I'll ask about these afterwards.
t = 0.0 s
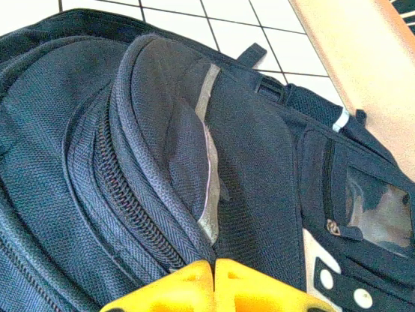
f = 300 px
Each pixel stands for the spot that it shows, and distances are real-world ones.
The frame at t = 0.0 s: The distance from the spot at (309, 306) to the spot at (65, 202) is 82 millimeters.
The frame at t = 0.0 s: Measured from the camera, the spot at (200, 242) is 93 millimeters away.
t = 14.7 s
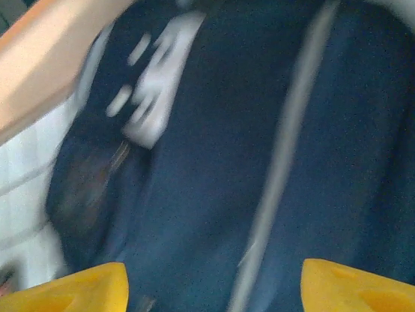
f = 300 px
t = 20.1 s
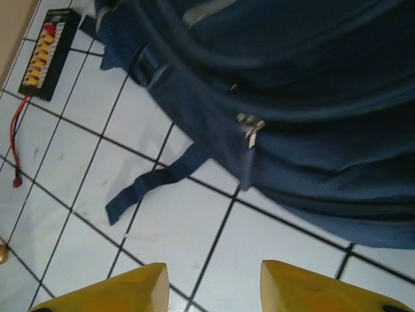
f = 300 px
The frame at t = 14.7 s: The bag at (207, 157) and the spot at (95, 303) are 180 millimeters apart.
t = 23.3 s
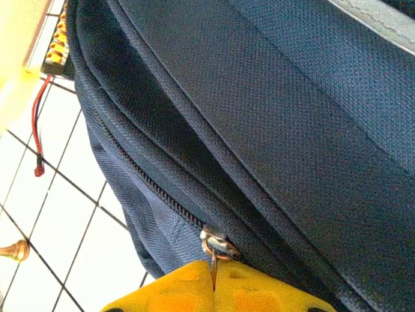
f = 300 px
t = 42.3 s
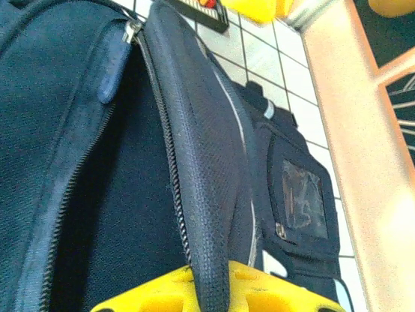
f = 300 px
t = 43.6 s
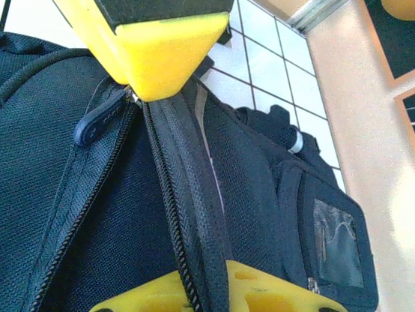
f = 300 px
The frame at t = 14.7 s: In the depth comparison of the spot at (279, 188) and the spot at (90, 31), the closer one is the spot at (279, 188).
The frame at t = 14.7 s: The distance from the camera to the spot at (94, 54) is 361 millimeters.
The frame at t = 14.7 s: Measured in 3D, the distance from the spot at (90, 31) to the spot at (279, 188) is 379 millimeters.
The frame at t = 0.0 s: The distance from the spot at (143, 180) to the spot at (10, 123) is 56 millimeters.
